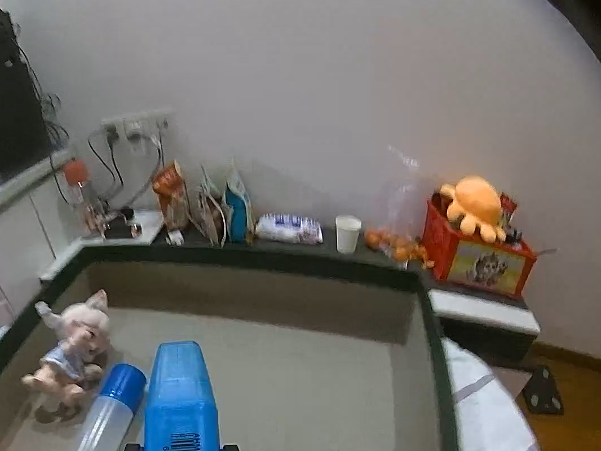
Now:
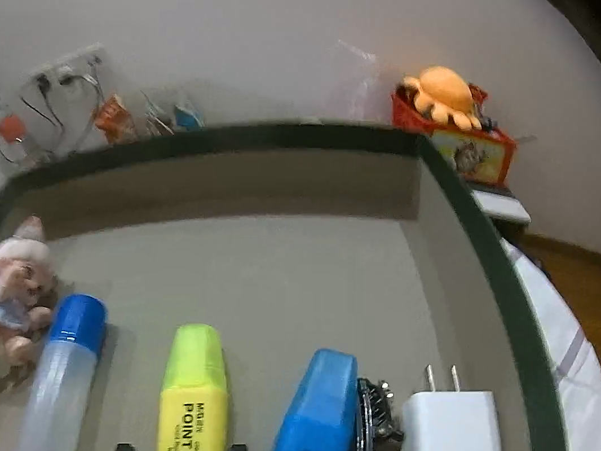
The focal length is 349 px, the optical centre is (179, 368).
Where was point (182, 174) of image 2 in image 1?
[225, 281]
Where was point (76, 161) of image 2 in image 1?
[145, 249]
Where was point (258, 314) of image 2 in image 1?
[261, 407]
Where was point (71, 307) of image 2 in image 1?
[120, 373]
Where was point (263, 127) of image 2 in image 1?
[295, 255]
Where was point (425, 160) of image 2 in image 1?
[419, 298]
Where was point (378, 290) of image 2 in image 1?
[357, 401]
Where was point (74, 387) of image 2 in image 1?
[114, 435]
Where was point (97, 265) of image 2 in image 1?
[144, 340]
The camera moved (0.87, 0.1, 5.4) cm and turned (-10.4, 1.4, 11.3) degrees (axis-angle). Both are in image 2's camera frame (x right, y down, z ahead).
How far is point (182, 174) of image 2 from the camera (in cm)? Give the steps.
In image 1: (225, 281)
Lens distortion: too large to triangulate
Depth ≈ 18.9 cm
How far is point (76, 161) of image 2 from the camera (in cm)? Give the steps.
In image 1: (145, 249)
Lens distortion: too large to triangulate
Depth ≈ 19.2 cm
